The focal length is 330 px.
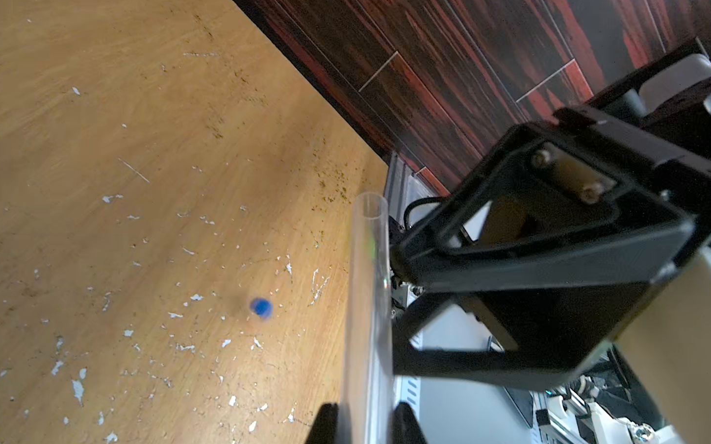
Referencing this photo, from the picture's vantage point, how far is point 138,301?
0.931 ft

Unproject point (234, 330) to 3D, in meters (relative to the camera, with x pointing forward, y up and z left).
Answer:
(0.332, -0.103, 0.122)

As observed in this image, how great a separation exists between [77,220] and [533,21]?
2.235ft

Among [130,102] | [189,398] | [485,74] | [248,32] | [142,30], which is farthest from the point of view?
[485,74]

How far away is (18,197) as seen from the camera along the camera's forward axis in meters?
0.26

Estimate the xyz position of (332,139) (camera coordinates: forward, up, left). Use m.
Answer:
(0.635, 0.146, 0.042)

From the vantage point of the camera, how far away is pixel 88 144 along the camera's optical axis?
1.026 ft

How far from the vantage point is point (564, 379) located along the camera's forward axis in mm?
130

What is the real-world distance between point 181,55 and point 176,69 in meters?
0.03

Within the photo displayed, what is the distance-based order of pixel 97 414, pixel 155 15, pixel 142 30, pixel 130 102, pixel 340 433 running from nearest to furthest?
pixel 340 433 < pixel 97 414 < pixel 130 102 < pixel 142 30 < pixel 155 15

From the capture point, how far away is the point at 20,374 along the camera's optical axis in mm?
217

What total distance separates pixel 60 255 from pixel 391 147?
61.9cm

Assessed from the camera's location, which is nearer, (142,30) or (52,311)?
(52,311)

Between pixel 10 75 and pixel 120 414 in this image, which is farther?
pixel 10 75

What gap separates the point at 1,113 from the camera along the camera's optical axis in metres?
0.28

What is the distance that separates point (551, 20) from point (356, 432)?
26.81 inches

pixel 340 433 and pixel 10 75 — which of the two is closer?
pixel 340 433

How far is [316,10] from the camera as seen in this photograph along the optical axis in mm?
611

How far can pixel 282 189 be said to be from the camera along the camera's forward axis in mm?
473

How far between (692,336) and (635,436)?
0.90 metres

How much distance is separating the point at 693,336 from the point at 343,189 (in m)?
0.50

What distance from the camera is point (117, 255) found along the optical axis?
11.35 inches

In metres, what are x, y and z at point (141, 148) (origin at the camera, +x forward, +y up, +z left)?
(0.348, 0.071, 0.221)
